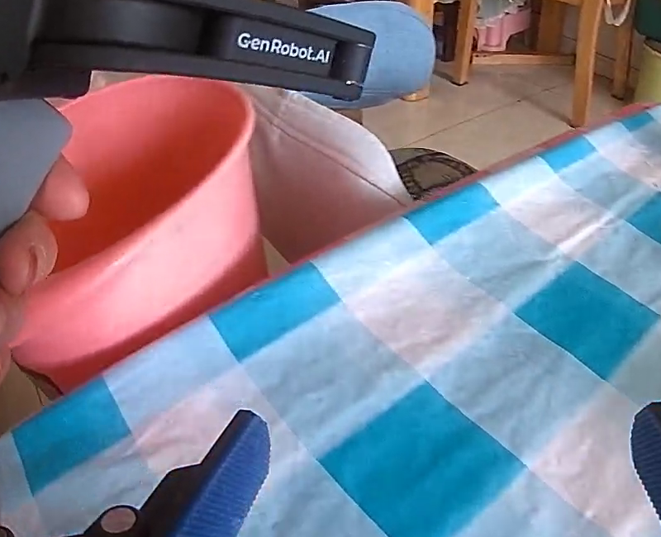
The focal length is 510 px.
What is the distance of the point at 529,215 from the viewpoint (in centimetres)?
27.6

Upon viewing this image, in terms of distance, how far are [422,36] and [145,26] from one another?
0.605 m

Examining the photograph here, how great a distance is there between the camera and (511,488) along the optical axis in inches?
6.45

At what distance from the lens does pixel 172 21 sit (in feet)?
0.301

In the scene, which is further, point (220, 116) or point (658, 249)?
point (220, 116)

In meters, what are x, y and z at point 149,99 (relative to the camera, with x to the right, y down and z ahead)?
(-0.136, -0.119, 0.338)

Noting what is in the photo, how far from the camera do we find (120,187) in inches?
14.35

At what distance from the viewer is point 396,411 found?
19.4 centimetres

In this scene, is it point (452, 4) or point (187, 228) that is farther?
point (452, 4)

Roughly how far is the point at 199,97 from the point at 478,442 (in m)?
0.274

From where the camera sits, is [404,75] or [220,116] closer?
[220,116]

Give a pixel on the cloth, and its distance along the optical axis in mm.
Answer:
[457, 399], 195 mm

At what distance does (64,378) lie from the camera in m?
0.236

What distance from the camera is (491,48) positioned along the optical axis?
5.273ft

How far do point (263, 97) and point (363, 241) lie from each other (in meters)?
0.196

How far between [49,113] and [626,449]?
230 millimetres

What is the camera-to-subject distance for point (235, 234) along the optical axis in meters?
0.260

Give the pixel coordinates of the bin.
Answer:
(159, 201)

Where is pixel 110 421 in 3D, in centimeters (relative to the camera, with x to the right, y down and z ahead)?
(-9.8, 6.3, 19.7)
